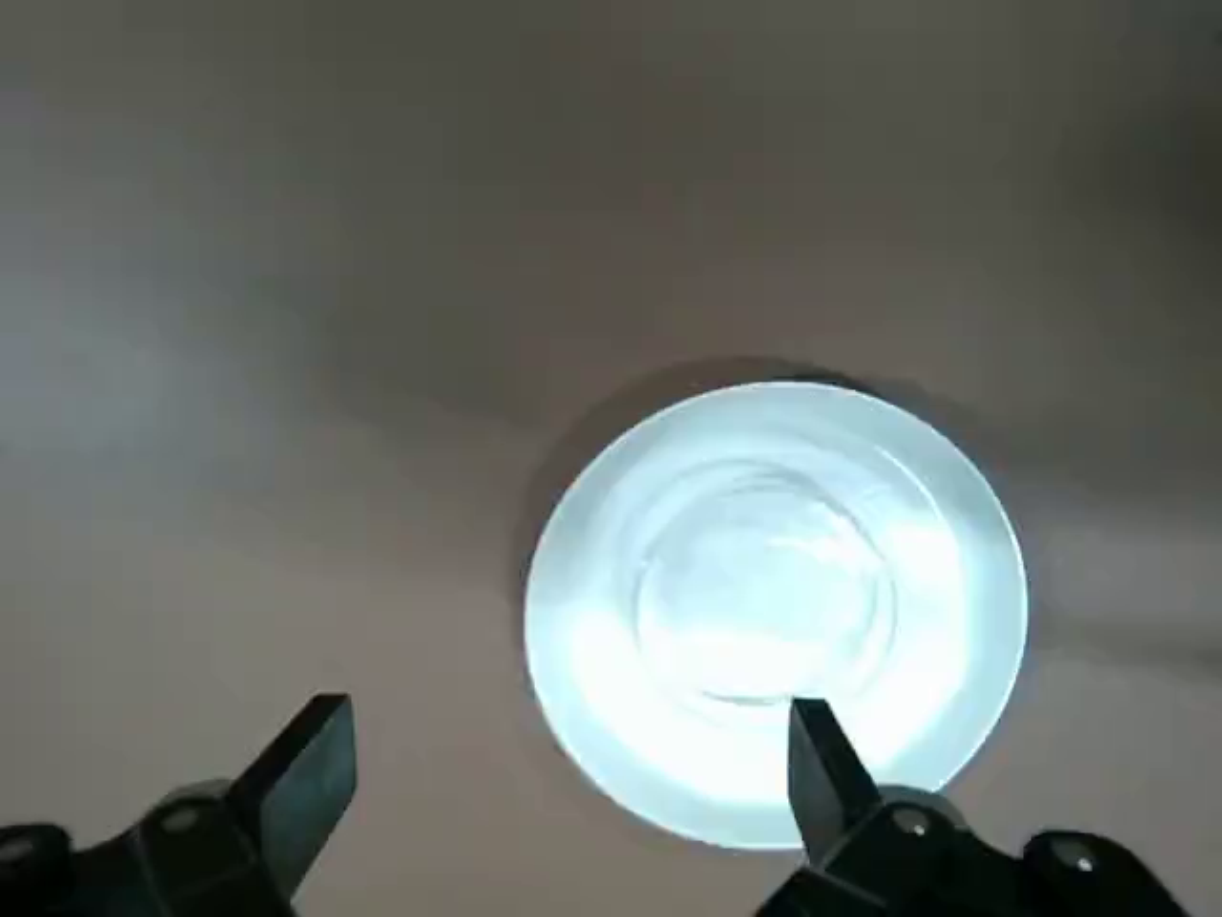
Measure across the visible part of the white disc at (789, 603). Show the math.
True size ≈ 18.6 cm
Edge pixels: (540, 704), (1004, 517)
Size in the image = √((1004 − 540)² + (704 − 517)²) = 500 px
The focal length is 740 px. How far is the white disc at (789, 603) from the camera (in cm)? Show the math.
Distance = focal length × true size ÷ size in the image = 740 × 18.6 ÷ 500 = 27.5 cm
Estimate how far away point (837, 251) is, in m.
0.261
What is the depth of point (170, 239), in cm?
26.7
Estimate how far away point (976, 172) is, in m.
0.254
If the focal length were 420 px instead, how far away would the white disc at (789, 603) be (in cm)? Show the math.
Distance = focal length × true size ÷ size in the image = 420 × 18.6 ÷ 500 = 15.6 cm
